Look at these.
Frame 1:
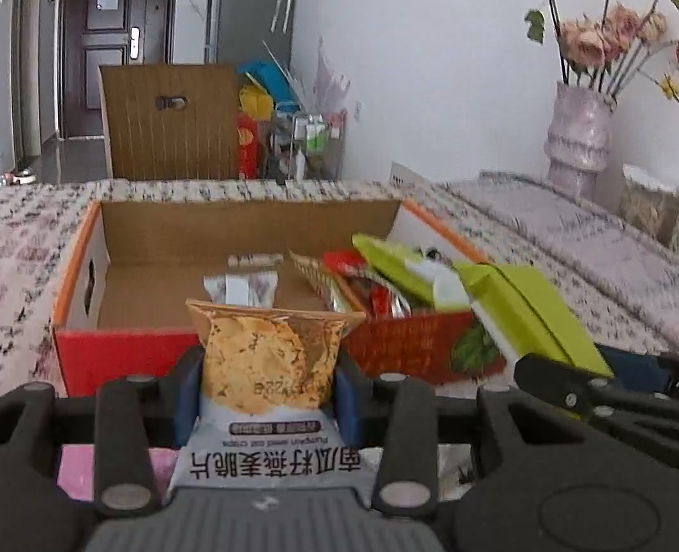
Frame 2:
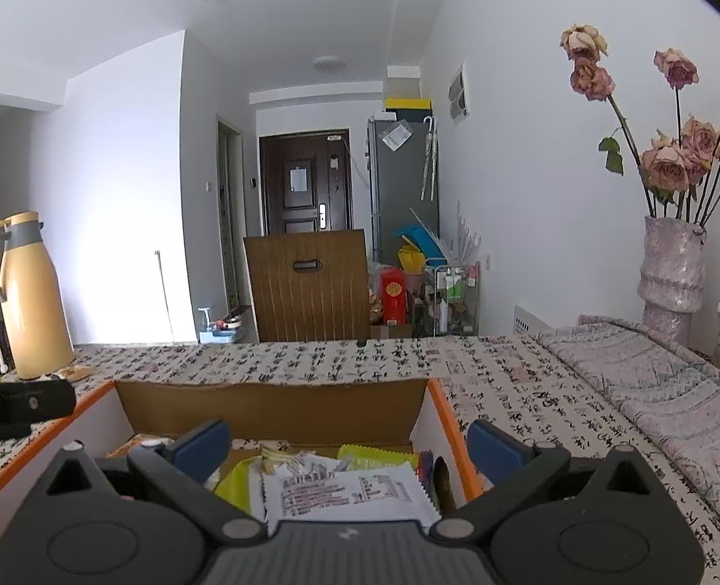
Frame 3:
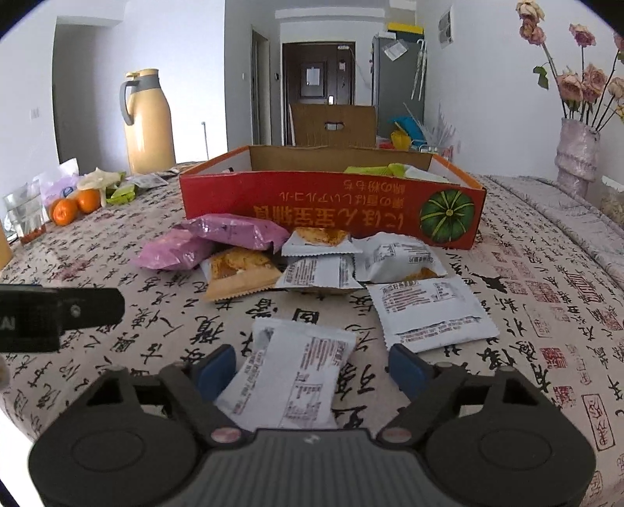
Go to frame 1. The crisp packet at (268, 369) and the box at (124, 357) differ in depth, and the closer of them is the crisp packet.
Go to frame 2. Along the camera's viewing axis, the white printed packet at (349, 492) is 155mm out.
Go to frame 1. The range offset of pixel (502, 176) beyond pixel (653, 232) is 256mm.
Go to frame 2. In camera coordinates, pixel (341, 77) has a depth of 3789mm.
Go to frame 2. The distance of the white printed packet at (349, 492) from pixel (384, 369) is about 346mm.
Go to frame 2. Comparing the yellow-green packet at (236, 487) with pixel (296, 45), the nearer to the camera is the yellow-green packet at (236, 487).
